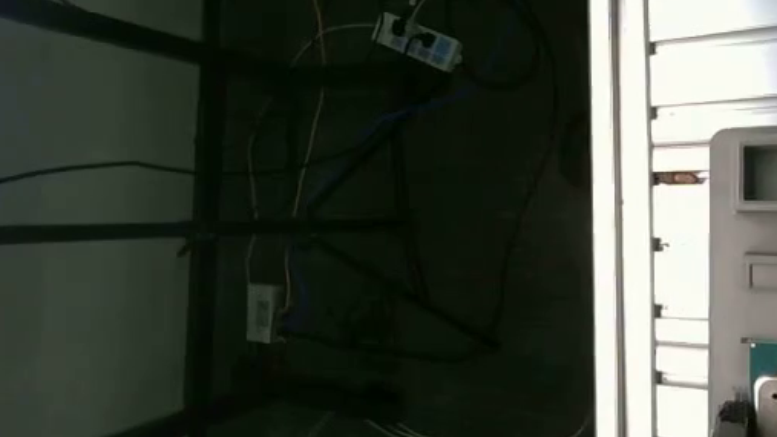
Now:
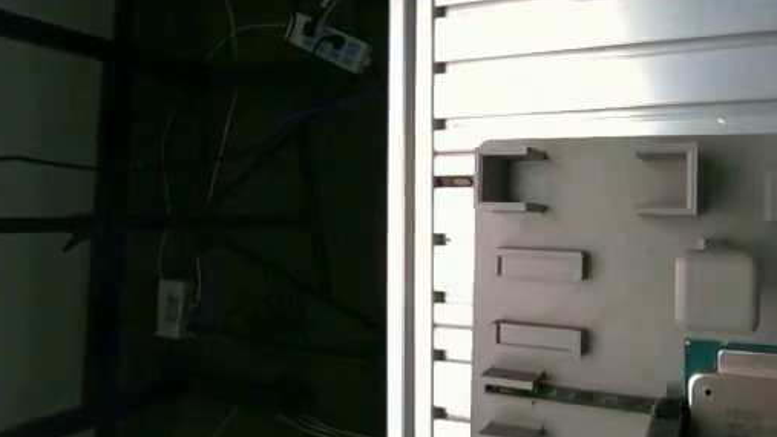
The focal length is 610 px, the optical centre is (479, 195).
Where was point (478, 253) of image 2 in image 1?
[714, 260]
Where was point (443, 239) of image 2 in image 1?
[660, 245]
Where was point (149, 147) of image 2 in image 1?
[237, 152]
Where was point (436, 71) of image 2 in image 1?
[649, 52]
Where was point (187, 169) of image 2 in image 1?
[275, 173]
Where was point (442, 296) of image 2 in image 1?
[660, 310]
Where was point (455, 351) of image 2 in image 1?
[678, 374]
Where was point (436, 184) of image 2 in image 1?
[654, 181]
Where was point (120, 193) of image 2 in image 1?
[211, 198]
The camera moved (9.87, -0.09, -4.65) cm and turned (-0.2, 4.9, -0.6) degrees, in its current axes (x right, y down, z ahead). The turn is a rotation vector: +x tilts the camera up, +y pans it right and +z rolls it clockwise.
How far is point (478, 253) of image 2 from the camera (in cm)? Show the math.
Match in image 1: (714, 260)
Lens distortion: small
Without the rotation = (714, 260) rotated by (0.2, -4.9, 0.6) degrees = (655, 258)
Disparity in x = 655 − 478 = 177 px
Pixels from centre = 655 − 479 = 176 px
Depth = (focal length × move right − pixels from centre × move ahead) ÷ disparity = (610 × 9.87 − 176 × (-4.65)) ÷ 177 = (6020.7 − (-818.4)) ÷ 177 = 6839.1 ÷ 177 = 38.6 cm
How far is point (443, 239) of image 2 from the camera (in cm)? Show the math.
Match in image 1: (660, 245)
Lens distortion: small
Without the rotation = (660, 245) rotated by (0.2, -4.9, 0.6) degrees = (604, 243)
Disparity in x = 604 − 443 = 161 px
Pixels from centre = 604 − 479 = 125 px
Depth = (focal length × move right − pixels from centre × move ahead) ÷ disparity = (610 × 9.87 − 125 × (-4.65)) ÷ 161 = (6020.7 − (-581.25)) ÷ 161 = 6601.95 ÷ 161 = 41.0 cm
